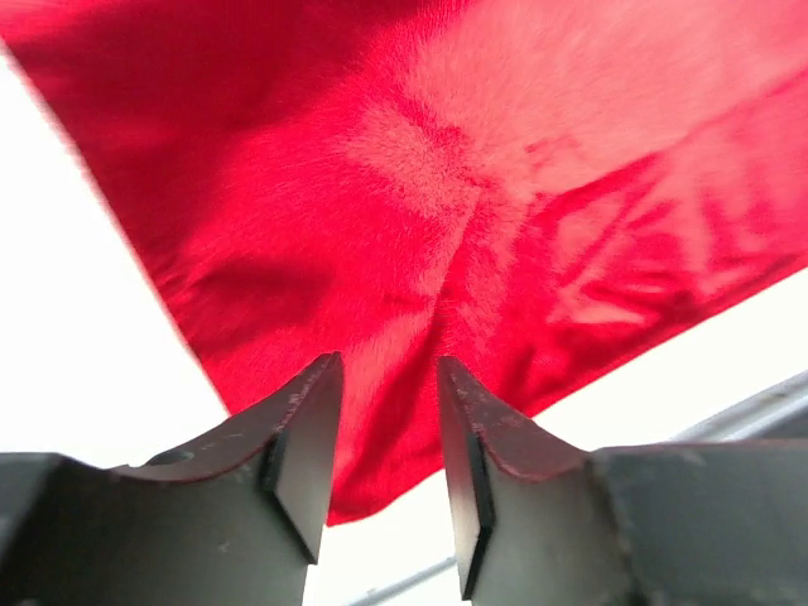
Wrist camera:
**how far left-right is the bright red cloth napkin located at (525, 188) relative to the hand**
5.1 cm to the right

**distance from camera to the bright red cloth napkin?**
roughly 18.9 cm

